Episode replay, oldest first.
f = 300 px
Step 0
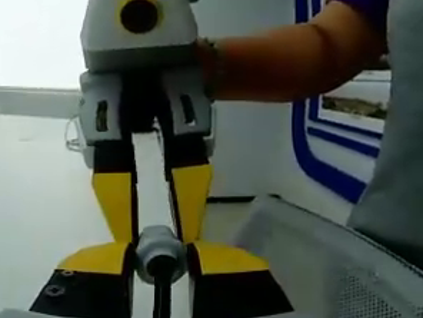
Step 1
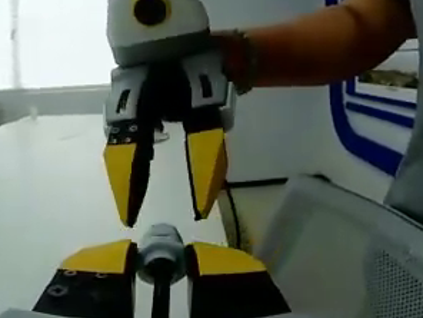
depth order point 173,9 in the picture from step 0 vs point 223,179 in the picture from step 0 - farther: point 223,179 in the picture from step 0
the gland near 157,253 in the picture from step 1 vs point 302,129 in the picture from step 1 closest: the gland near 157,253 in the picture from step 1
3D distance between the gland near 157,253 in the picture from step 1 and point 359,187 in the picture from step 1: 2266mm
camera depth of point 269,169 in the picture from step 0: 2778mm
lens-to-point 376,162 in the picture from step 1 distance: 1854mm
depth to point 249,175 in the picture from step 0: 2764mm
